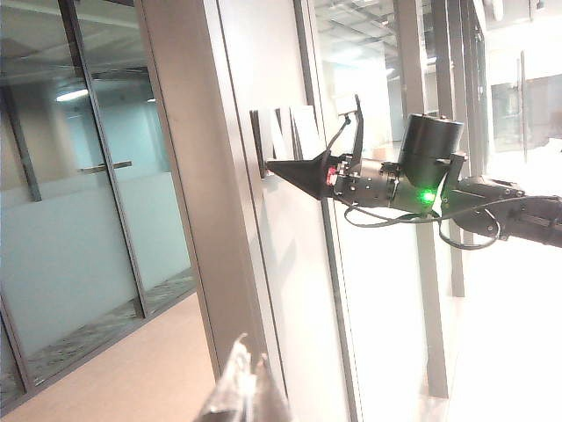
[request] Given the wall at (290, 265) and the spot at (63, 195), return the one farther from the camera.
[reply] Looks like the spot at (63, 195).
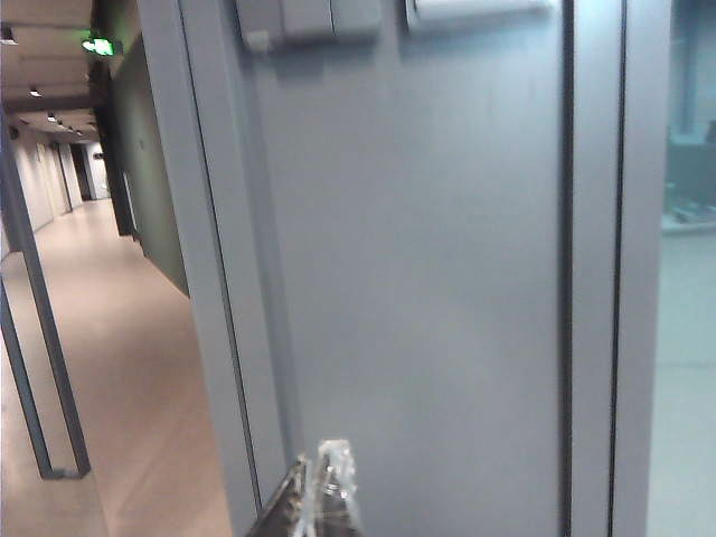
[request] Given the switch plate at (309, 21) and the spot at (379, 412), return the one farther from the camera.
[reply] Looks like the spot at (379, 412).
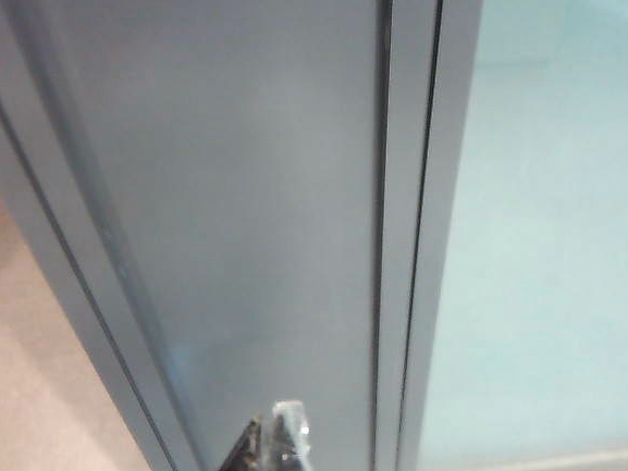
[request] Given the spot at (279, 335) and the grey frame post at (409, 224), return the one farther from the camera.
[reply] Looks like the spot at (279, 335).
